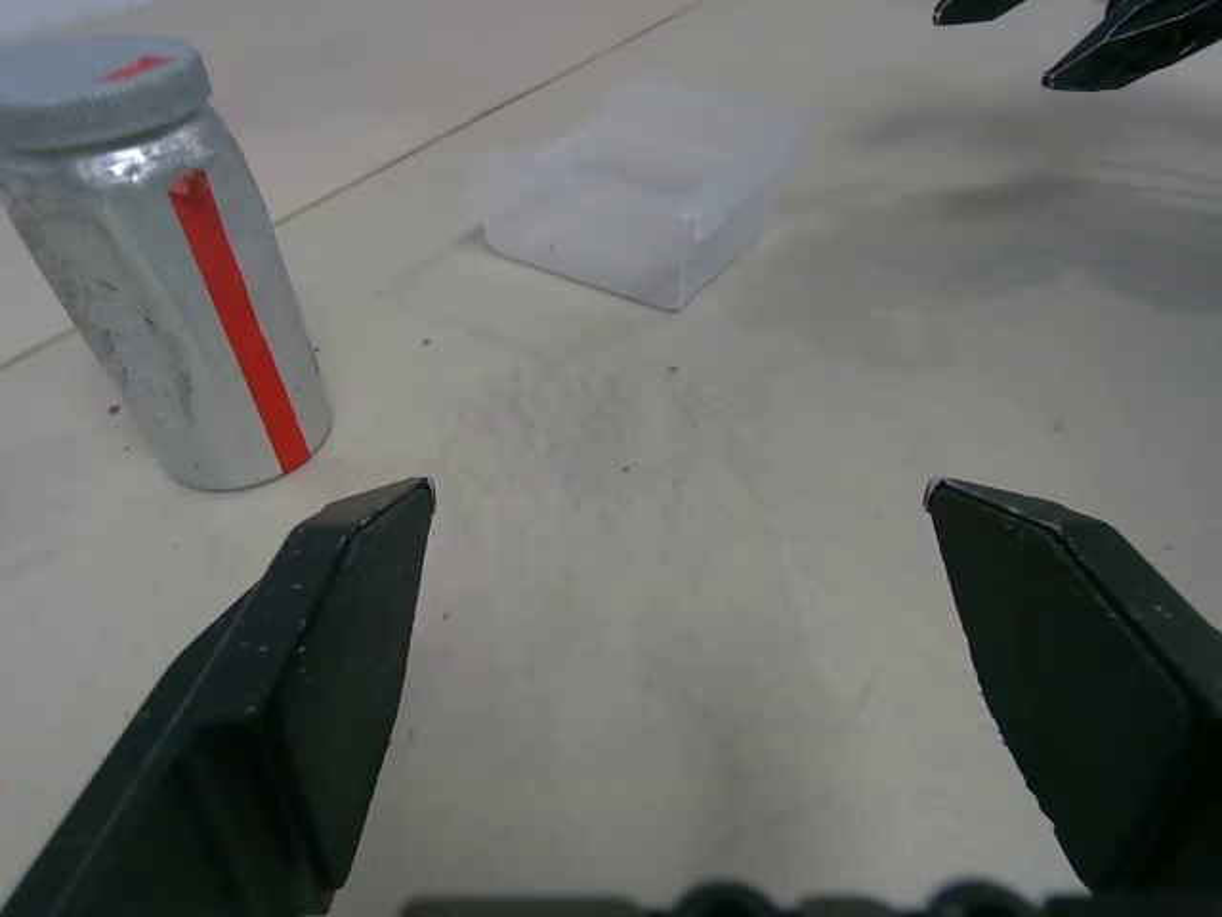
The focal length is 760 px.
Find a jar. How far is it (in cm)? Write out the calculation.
Position in the image: (128, 191)
Edge pixels: (60, 299), (266, 208)
Size in the image = √((266 − 60)² + (299 − 208)²) = 225 px
Actual size ≈ 5.2 cm
Distance = focal length × actual size / size in the image = 760 × 5.2 / 225 = 17.6 cm
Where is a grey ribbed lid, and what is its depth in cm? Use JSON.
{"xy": [104, 86], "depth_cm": 15.1}
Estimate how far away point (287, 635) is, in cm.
6.4
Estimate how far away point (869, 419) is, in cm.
23.7
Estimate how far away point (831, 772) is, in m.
0.158
